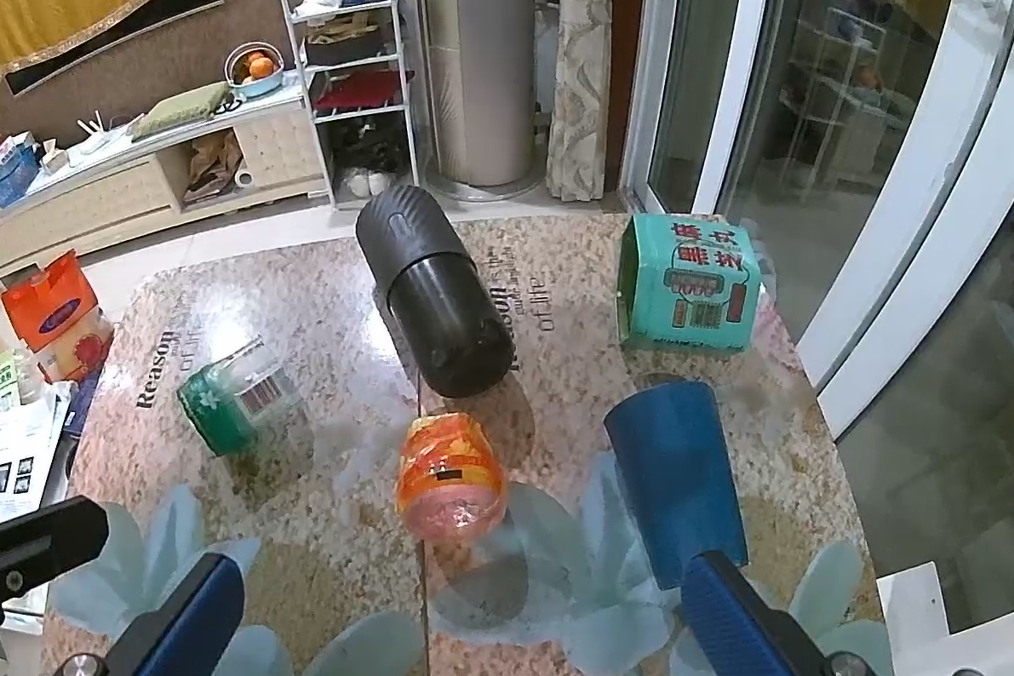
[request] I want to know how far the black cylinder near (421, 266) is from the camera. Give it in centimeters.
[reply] 35.9
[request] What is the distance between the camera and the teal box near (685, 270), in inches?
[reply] 12.4
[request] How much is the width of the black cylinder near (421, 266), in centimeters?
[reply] 6.7
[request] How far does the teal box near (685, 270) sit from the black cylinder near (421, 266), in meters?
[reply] 0.182
